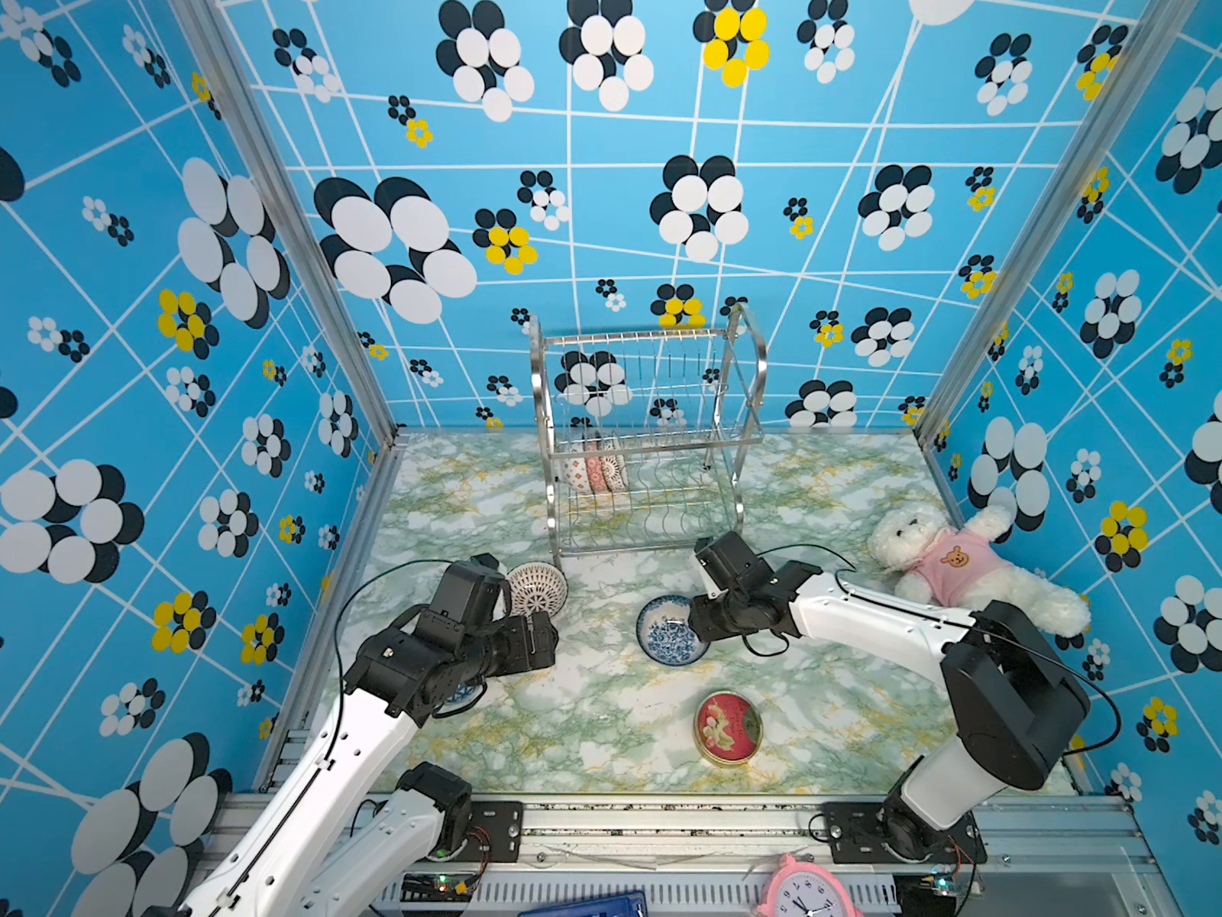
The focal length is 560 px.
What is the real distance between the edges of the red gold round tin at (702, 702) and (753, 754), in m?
0.096
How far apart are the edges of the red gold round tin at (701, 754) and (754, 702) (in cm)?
10.6
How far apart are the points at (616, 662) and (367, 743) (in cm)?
49.4
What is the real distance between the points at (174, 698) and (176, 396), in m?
0.374
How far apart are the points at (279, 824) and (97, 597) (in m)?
0.367
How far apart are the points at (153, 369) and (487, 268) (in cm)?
51.4
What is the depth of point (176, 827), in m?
0.697
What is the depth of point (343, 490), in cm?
112.4
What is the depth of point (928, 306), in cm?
103.2
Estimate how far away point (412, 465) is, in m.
1.173
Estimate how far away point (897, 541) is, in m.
0.972
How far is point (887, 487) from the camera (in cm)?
113.4
